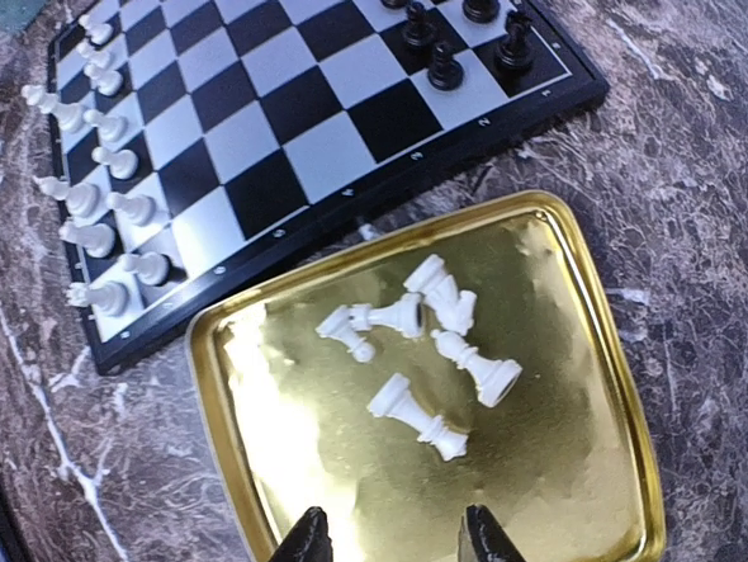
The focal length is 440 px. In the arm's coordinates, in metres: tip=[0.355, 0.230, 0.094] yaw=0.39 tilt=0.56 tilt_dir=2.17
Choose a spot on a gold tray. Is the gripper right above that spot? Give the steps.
Gold tray: pixel (559, 462)
Going straight down, the gripper lands at: (422, 450)
Error right in the image ≈ 0.058 m
Error up in the image ≈ -0.006 m
Image right, in the arm's axes = (cos(yaw), sin(yaw)) = (cos(0.39), sin(0.39)) = (0.925, 0.380)
Image up, in the arm's axes = (-sin(yaw), cos(yaw)) = (-0.380, 0.925)
Move = error right * image right + error up * image up = 0.058 * (0.925, 0.380) + (-0.006) * (-0.380, 0.925) = (0.056, 0.016) m
Goal = tip + move = (0.355, 0.230) + (0.056, 0.016) = (0.411, 0.246) m
Distance to move = sqrt(0.056^2 + 0.016^2) = 0.058 m
Lined up (within 0.02 m)? 0.058 >= 0.02, so no
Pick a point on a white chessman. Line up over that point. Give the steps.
White chessman: pixel (393, 402)
Going straight down, the gripper lands at: (422, 450)
Error right in the image ≈ -0.010 m
Error up in the image ≈ 0.021 m
Image right, in the arm's axes = (cos(yaw), sin(yaw)) = (cos(0.39), sin(0.39)) = (0.925, 0.380)
Image up, in the arm's axes = (-sin(yaw), cos(yaw)) = (-0.380, 0.925)
Move = error right * image right + error up * image up = -0.010 * (0.925, 0.380) + 0.021 * (-0.380, 0.925) = (-0.017, 0.016) m
Goal = tip + move = (0.355, 0.230) + (-0.017, 0.016) = (0.338, 0.246) m
Distance to move = sqrt((-0.017)^2 + 0.016^2) = 0.023 m
Lined up already (within 0.02 m)? 0.023 >= 0.02, so no
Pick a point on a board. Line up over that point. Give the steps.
Board: pixel (283, 117)
Going straight down, the gripper lands at: (422, 450)
Error right in the image ≈ -0.059 m
Error up in the image ≈ 0.145 m
Image right, in the arm's axes = (cos(yaw), sin(yaw)) = (cos(0.39), sin(0.39)) = (0.925, 0.380)
Image up, in the arm's axes = (-sin(yaw), cos(yaw)) = (-0.380, 0.925)
Move = error right * image right + error up * image up = -0.059 * (0.925, 0.380) + 0.145 * (-0.380, 0.925) = (-0.110, 0.112) m
Goal = tip + move = (0.355, 0.230) + (-0.110, 0.112) = (0.245, 0.342) m
Distance to move = sqrt((-0.110)^2 + 0.112^2) = 0.157 m
Lined up already (within 0.02 m)? 0.157 >= 0.02, so no
